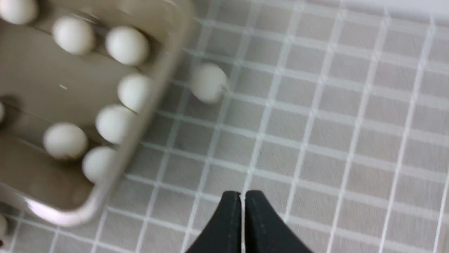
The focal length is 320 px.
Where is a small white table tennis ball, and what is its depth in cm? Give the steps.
Location: (127, 42)
Endpoints: (116, 59), (138, 30)
Apparent span = √((138 − 116)² + (59 − 30)²) = 36 px
Actual span ≈ 4.0 cm
Depth = focal length × actual span / apparent span = 320 × 4.0 / 36 = 35.6 cm
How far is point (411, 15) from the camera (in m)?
0.342
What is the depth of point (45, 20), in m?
0.393
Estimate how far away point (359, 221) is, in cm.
31.9
